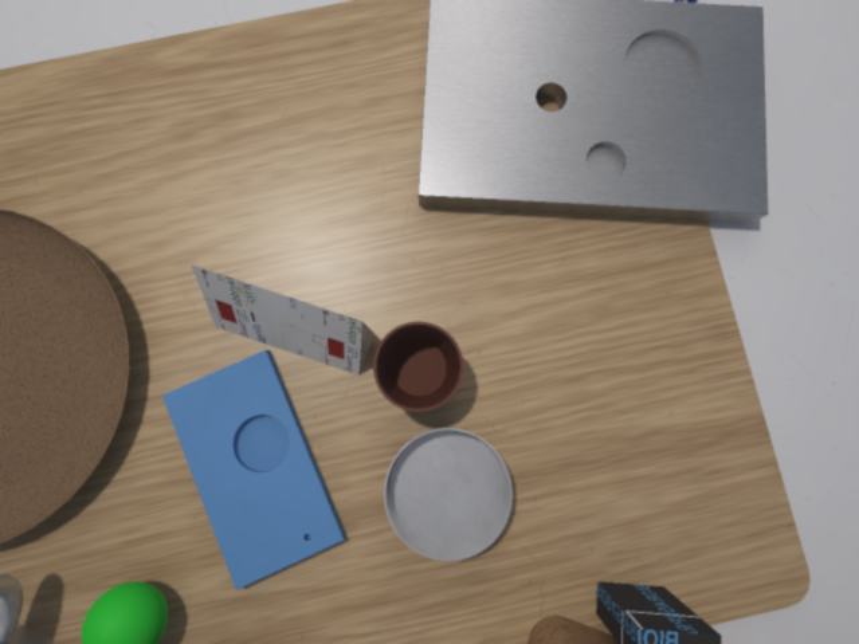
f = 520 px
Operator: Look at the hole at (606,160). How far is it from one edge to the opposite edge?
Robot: ~2.5 cm
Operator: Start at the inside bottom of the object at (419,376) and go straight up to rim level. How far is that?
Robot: ~3.9 cm
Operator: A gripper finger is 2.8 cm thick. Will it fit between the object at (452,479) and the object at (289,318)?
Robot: Yep
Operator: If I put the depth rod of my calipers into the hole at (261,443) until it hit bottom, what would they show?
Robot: ~0.5 cm
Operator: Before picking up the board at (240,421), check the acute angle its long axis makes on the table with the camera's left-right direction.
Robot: ~66 deg
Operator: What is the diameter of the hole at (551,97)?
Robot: ~2.0 cm
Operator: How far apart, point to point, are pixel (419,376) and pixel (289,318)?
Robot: ~8.5 cm
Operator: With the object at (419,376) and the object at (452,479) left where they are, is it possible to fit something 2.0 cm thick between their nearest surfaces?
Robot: Nope
